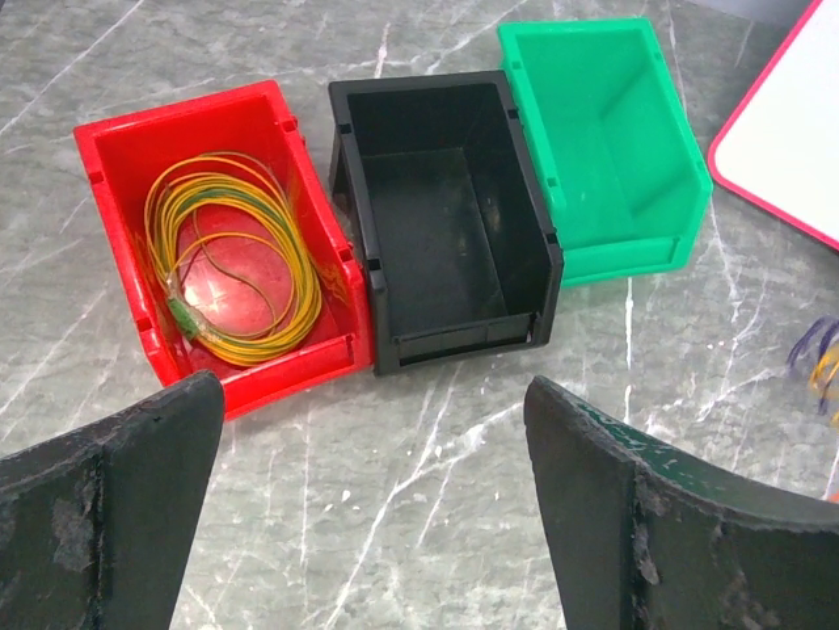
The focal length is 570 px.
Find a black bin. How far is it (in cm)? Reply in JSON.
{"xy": [431, 169], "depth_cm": 43.5}
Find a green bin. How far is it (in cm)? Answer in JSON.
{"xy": [625, 180], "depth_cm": 45.1}
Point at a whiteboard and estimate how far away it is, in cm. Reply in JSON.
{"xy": [830, 151], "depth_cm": 44.1}
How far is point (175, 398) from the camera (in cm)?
12.1
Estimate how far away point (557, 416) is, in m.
0.120
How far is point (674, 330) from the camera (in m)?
0.436
